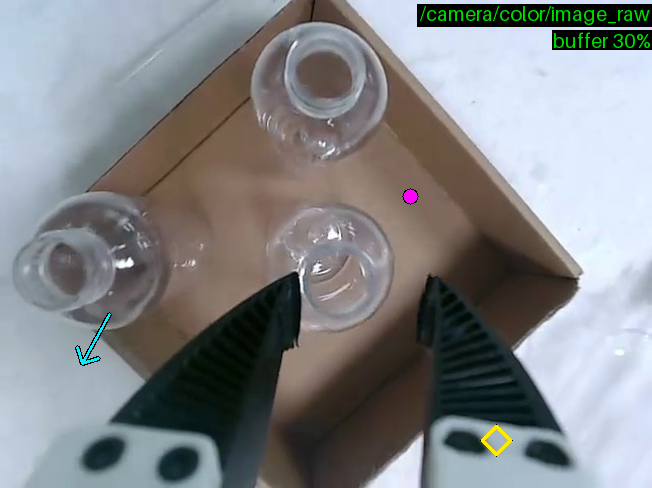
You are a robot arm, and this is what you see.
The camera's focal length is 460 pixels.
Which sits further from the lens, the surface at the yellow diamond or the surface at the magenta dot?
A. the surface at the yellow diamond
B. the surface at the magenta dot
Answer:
B.
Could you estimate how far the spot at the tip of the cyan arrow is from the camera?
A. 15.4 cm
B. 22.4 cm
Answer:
B.
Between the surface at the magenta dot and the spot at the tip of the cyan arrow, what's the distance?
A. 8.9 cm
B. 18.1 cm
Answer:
B.
